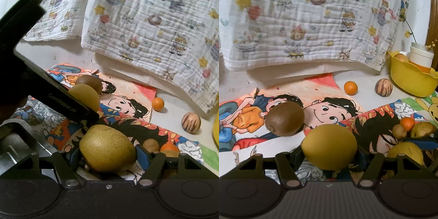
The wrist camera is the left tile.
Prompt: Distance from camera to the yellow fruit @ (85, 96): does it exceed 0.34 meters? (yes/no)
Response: no

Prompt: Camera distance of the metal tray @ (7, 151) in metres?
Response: 0.129 meters

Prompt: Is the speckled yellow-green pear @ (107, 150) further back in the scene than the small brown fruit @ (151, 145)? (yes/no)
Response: no

